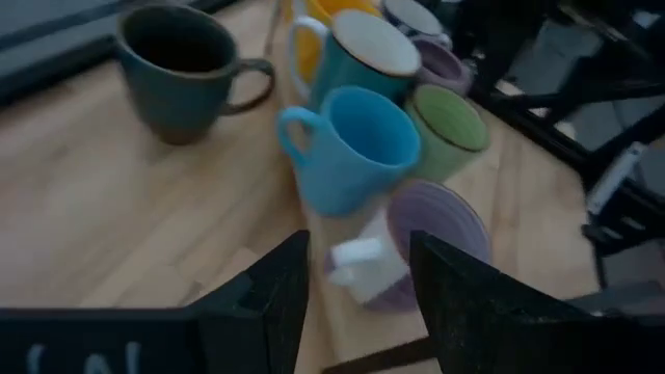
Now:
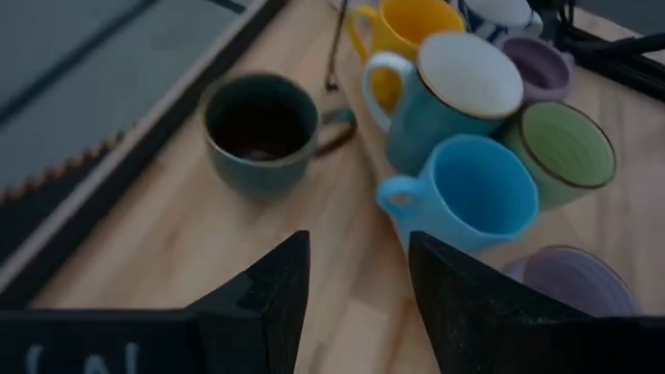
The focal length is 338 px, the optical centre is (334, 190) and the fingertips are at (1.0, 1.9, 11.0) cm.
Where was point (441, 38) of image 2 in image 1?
[355, 13]
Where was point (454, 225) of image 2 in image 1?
[340, 149]
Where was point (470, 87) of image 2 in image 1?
[375, 50]
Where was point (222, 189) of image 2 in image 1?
[132, 122]
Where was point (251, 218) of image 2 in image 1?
[156, 156]
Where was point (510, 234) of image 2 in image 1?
[393, 165]
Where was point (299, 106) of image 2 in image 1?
[219, 38]
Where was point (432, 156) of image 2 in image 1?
[330, 95]
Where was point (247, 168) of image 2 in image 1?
[159, 74]
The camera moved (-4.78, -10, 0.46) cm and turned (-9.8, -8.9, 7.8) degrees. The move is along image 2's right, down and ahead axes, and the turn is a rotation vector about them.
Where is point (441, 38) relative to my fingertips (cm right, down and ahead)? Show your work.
Match in image 1: (355, 13)
Lens distortion: small
With the camera's turn undone = (355, 13) rotated by (9.8, 8.9, -7.8) degrees = (382, -78)
Disparity in y = -78 - 38 = -116 px
Pixels from centre = -78 - 190 = -268 px
Depth = (focal length · move down - pixels from centre · move ahead) / disparity = (338 · (-10) - (-268) · 0.46) / (-116) = (-3380 - (-123.28)) / (-116) = -3256.72 / (-116) = 28.1 cm
Right of the camera = (x - centre x) · depth / focal length = (441 - 334) · 28.1 / 338 = 8.9 cm
Down from the camera = (y - centre y) · depth / focal length = (38 - 190) · 28.1 / 338 = -12.6 cm
Offset = (right, down, depth) - fingertips = (8.9, -12.6, 28.1) - (1.0, 1.9, 11.0) = (7.9, -14.5, 17.1) cm
Between the fingers? no
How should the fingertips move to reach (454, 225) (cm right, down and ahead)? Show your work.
Match in image 1: (340, 149)
Lens distortion: small
With the camera's turn undone = (340, 149) rotated by (9.8, 8.9, -7.8) degrees = (384, 83)
Disparity in y = 83 - 225 = -142 px
Pixels from centre = 83 - 190 = -107 px
Depth = (focal length · move down - pixels from centre · move ahead) / disparity = (338 · (-10) - (-107) · 0.46) / (-142) = (-3380 - (-49.22)) / (-142) = -3330.78 / (-142) = 23.5 cm
Right of the camera = (x - centre x) · depth / focal length = (454 - 334) · 23.5 / 338 = 8.3 cm
Down from the camera = (y - centre y) · depth / focal length = (225 - 190) · 23.5 / 338 = 2.4 cm
Offset = (right, down, depth) - fingertips = (8.3, 2.4, 23.5) - (1.0, 1.9, 11.0) = (7.3, 0.5, 12.5) cm
Between the fingers? no
